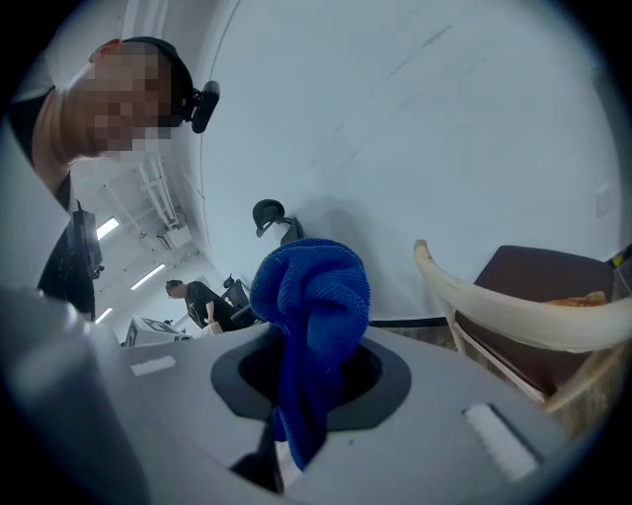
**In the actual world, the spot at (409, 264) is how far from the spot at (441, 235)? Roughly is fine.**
20 cm

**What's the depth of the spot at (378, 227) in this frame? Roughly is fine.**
60 cm

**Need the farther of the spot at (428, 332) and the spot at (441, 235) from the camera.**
The spot at (428, 332)

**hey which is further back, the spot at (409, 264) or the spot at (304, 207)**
The spot at (304, 207)

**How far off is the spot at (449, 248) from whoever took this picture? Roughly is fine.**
45 cm

